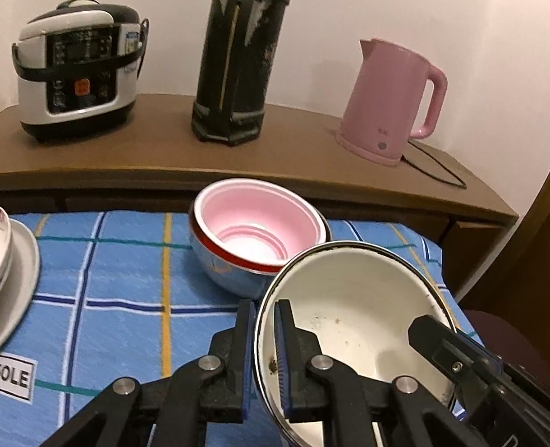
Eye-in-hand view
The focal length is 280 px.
Estimate the camera's range to the pink kettle located at 389,102. No need to be exact. Say it as you would aloud. seventeen inches
Let me check the distance from the pink bowl located at 258,228 to the blue checked cloth located at 100,287. No need to be exact. Say it as you would aloud. seven inches
Which one is closer to the lens, the wooden shelf located at 168,152 or the blue checked cloth located at 100,287, in this image? the blue checked cloth
Distance from camera to the steel bowl located at 222,274 minus distance to the white enamel bowl located at 353,323: what is it? No need to be exact. Say it as you would aloud. two inches
From where this photo was taken, how far away is the pink bowl located at 258,228? No need to be exact. Say it as you would aloud. eleven inches
Which is nearer in depth, the spot at pixel 117,298 or the rice cooker located at 78,71? the spot at pixel 117,298
What's the front-to-back distance from the spot at pixel 379,283 to the spot at pixel 336,89, relative to the camera? No need to be exact. Say it as you would aloud. twenty-one inches
farther from camera: the tall black flask located at 245,39 or the spot at pixel 410,348? the tall black flask located at 245,39
